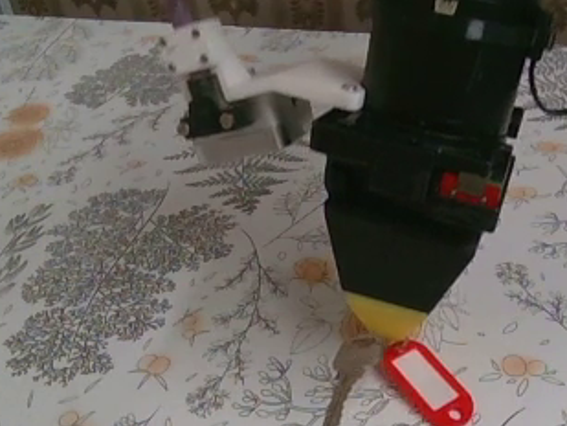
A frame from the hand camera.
The point at x=342, y=296 nearer to the lens than the glossy red tag near x=424, y=382?
1: Yes 2: No
=> 2
What's the depth to the point at x=55, y=54?
1: 126.4 cm 2: 64.0 cm
=> 2
Which would the camera see as farther away: the point at x=285, y=346 or the point at x=344, y=155?
1: the point at x=344, y=155 2: the point at x=285, y=346
=> 2
